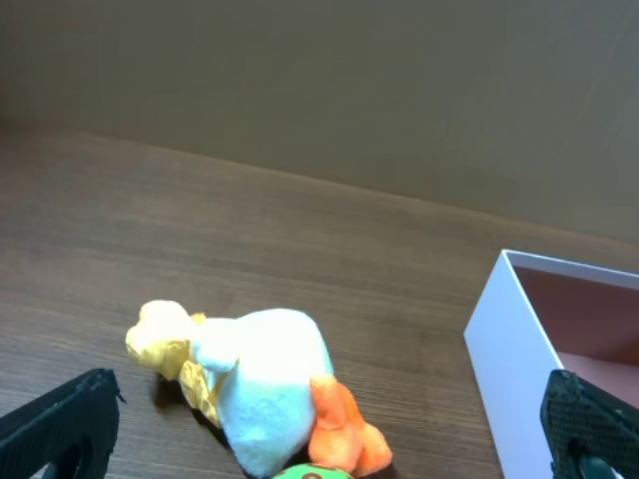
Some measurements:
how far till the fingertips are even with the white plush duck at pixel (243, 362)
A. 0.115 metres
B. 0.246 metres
A
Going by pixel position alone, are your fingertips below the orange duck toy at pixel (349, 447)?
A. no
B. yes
A
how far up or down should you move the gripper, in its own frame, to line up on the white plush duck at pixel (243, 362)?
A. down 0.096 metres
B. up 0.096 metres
A
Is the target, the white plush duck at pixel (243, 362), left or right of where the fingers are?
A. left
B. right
A
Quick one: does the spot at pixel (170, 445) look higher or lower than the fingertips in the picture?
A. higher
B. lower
B
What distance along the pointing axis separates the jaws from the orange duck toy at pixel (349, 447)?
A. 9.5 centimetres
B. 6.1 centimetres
A
